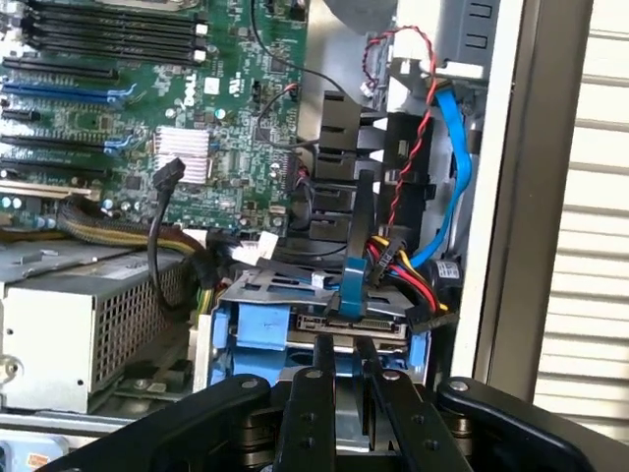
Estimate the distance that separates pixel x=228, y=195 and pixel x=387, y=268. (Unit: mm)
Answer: about 209 millimeters
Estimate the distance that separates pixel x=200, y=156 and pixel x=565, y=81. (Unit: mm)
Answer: about 261 millimeters
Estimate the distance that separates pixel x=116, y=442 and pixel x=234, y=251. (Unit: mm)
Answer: about 212 millimeters
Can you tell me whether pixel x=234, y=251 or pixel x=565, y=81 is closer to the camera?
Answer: pixel x=565, y=81
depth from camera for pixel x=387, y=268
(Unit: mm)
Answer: about 164 millimeters
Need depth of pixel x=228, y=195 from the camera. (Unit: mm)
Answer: about 337 millimeters
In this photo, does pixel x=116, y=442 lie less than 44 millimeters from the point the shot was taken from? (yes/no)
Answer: no
